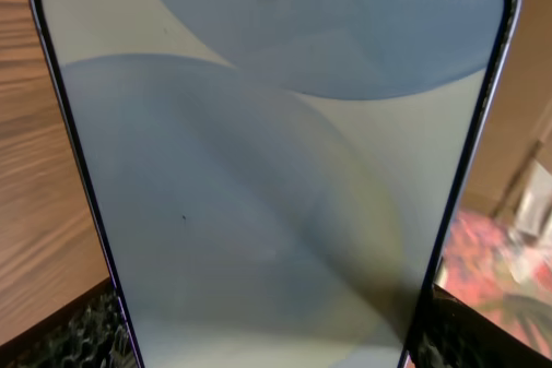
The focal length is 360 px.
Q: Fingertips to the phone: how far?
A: 5.7cm.
